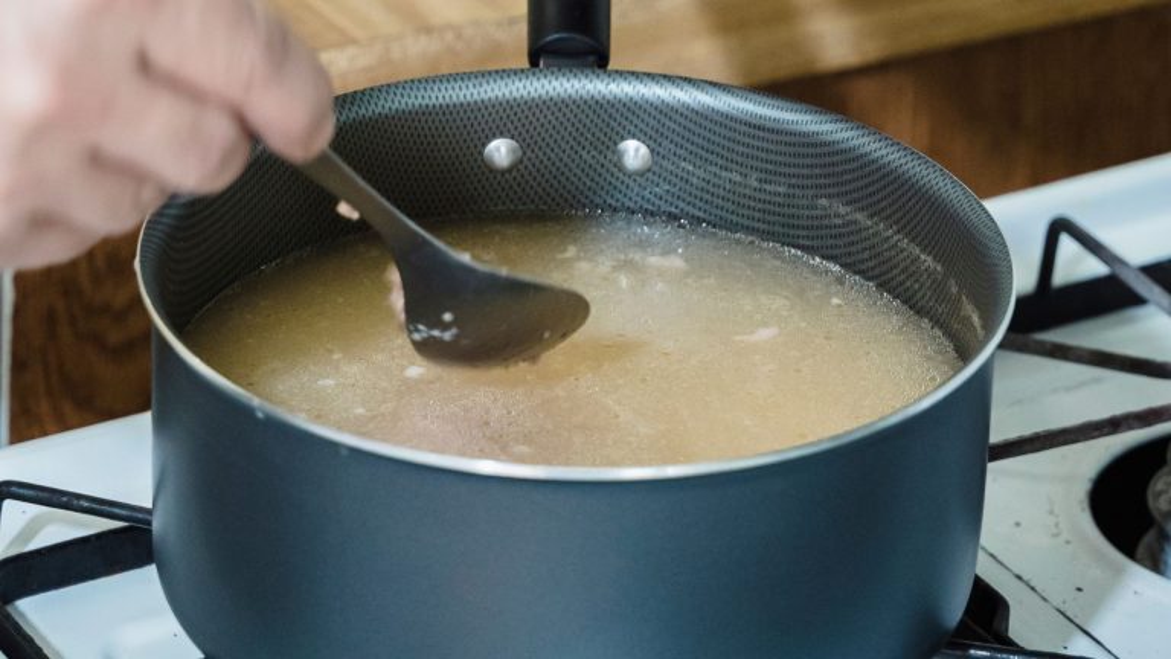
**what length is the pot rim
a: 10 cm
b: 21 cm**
b

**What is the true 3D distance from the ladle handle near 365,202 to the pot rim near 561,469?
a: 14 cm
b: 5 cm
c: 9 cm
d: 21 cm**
a

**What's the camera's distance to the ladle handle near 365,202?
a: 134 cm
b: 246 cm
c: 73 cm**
c

